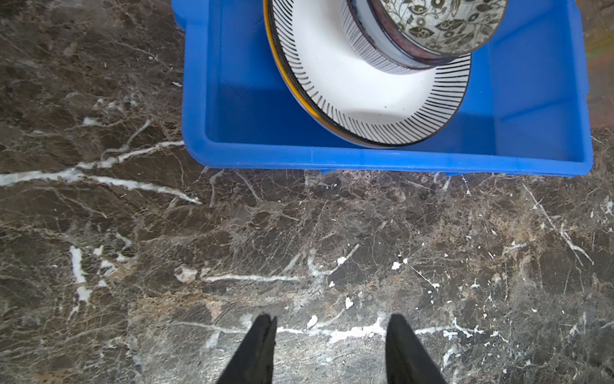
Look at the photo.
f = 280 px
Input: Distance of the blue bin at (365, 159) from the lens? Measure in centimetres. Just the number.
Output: 18.2
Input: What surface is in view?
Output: It is a dark brown, marble-patterned surface with white veins.
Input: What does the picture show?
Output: It shows two dark gripper fingers over a brown marbled surface, near a blue bin containing a white plate with a striped rim and patterned bowls stacked on it.
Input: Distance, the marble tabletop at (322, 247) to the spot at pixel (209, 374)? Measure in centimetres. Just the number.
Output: 13.4
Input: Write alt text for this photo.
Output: A blue plastic bin holding a striped-rim plate and stacked bowls sits on a brown marbled surface, with dark gripper fingers in front.
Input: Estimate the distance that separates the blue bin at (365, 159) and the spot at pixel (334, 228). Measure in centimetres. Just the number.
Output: 11.3
